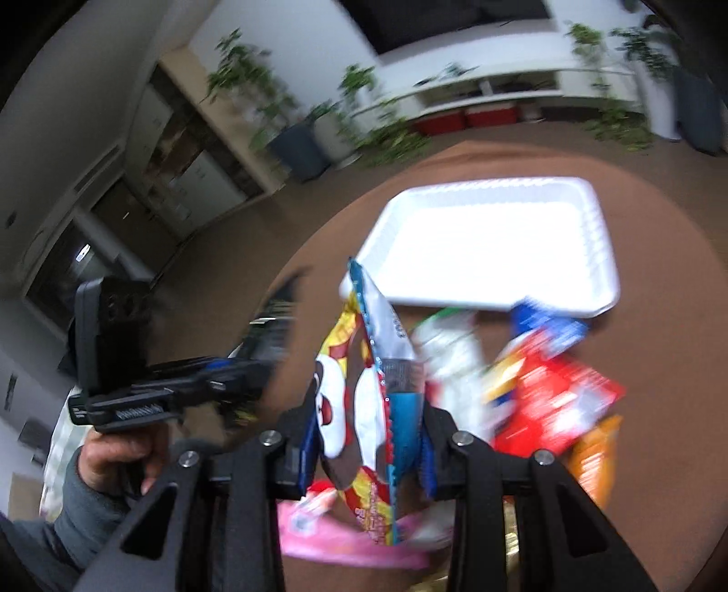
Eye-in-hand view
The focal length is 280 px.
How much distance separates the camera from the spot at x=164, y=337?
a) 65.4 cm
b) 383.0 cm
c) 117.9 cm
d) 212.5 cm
d)
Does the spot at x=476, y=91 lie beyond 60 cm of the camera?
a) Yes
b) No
a)
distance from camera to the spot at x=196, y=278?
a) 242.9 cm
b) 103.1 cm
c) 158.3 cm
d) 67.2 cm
a)
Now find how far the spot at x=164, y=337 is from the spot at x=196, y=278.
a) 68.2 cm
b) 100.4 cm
a)
